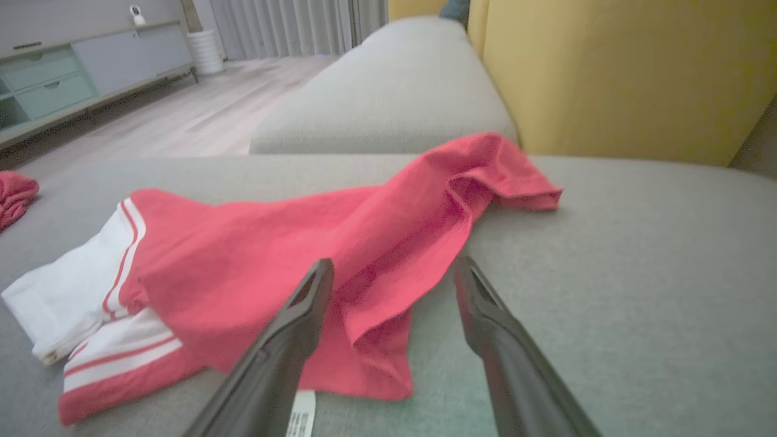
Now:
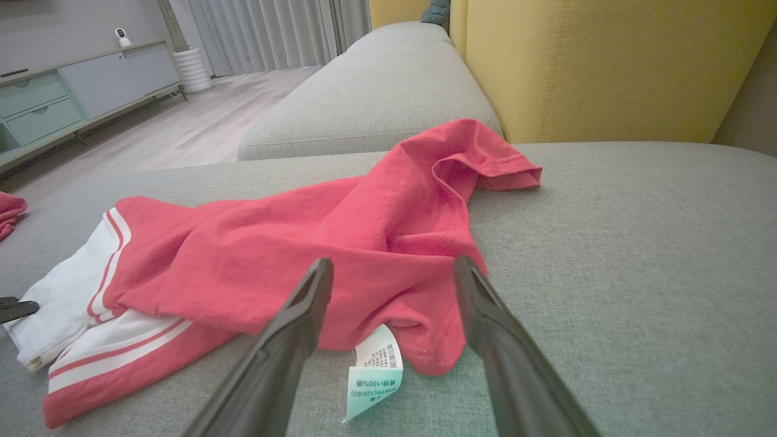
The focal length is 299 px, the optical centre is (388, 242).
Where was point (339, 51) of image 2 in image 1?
[353, 40]
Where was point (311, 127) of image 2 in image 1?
[326, 123]
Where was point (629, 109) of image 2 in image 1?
[650, 127]
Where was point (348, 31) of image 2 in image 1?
[364, 20]
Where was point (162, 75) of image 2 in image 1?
[174, 56]
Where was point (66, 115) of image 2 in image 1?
[77, 91]
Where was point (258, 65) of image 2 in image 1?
[272, 51]
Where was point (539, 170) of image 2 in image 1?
[559, 192]
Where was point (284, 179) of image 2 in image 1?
[299, 179]
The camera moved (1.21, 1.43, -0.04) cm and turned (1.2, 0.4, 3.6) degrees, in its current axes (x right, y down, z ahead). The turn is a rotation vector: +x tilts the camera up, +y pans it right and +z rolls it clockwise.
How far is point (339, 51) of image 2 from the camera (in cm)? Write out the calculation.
In image 1: (353, 40)
Lens distortion: small
With the camera's turn undone = (353, 40) rotated by (-1.2, -0.4, -3.6) degrees = (339, 51)
Shift in x = 339 − 339 = 0 px, too small to triangulate
Depth ≈ 325.5 cm
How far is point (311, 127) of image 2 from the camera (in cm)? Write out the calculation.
In image 1: (326, 123)
Lens distortion: small
With the camera's turn undone = (326, 123) rotated by (-1.2, -0.4, -3.6) degrees = (317, 134)
Shift in y = 134 − 127 = 7 px, too small to triangulate
Depth ≈ 59.7 cm
